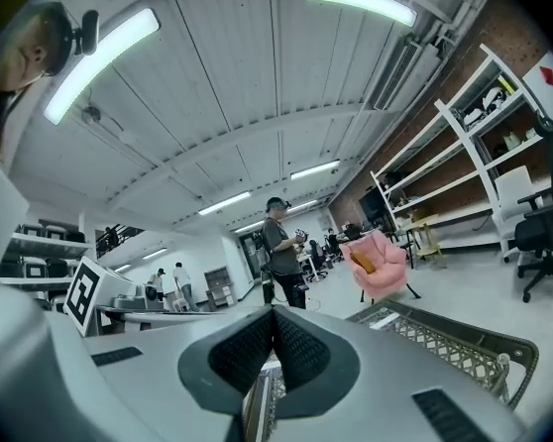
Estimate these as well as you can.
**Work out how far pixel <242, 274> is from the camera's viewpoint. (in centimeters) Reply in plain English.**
The estimated depth of pixel <242, 274> from the camera is 530.2 centimeters.

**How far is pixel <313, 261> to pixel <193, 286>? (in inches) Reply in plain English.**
The segment joining pixel <313, 261> and pixel <193, 286> has a length of 164.1 inches.

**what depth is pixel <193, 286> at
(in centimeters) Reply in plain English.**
Pixel <193, 286> is at a depth of 446.1 centimeters.

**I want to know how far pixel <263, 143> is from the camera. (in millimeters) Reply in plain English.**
The distance between the lens and pixel <263, 143> is 2554 millimeters.

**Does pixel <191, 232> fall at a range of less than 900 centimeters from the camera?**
Yes

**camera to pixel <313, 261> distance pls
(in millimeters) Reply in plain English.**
The distance between the lens and pixel <313, 261> is 4521 millimeters.

